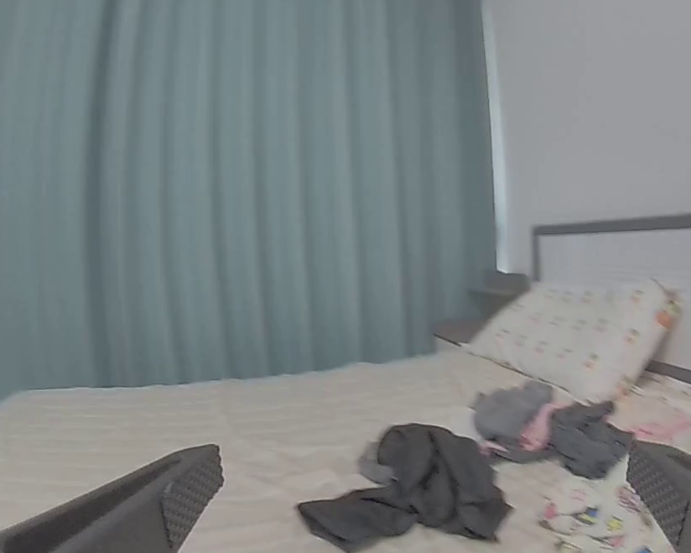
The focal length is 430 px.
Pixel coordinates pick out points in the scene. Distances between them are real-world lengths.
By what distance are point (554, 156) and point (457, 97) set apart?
2.046ft

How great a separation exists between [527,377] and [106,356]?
1.53 meters

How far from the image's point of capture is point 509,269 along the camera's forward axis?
1.89 m

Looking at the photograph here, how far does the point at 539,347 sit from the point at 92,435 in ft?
4.05

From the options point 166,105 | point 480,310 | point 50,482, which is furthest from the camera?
point 480,310

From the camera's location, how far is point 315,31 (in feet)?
5.69

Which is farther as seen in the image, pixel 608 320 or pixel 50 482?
pixel 608 320

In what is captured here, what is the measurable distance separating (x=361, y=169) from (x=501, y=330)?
888mm

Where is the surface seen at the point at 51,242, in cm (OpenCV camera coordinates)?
(-116.7, -11.3, 158.1)

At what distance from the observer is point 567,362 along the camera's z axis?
1047 mm

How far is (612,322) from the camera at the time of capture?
1.02 meters

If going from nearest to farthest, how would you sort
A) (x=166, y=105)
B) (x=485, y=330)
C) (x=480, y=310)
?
1. (x=485, y=330)
2. (x=166, y=105)
3. (x=480, y=310)

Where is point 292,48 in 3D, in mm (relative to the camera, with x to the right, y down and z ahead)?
(-252, -964, 1720)

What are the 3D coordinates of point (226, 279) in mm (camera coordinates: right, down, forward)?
(-476, 17, 1735)

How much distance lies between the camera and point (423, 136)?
187.4cm

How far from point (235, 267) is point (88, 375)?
73.3cm

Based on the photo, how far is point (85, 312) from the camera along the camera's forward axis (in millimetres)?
1604

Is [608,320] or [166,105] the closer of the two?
[608,320]

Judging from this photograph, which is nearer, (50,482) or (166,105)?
(50,482)

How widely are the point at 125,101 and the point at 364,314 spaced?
131.3cm

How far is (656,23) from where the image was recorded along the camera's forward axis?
90.3cm

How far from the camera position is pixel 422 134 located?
6.149 feet

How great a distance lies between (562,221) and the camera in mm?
1478
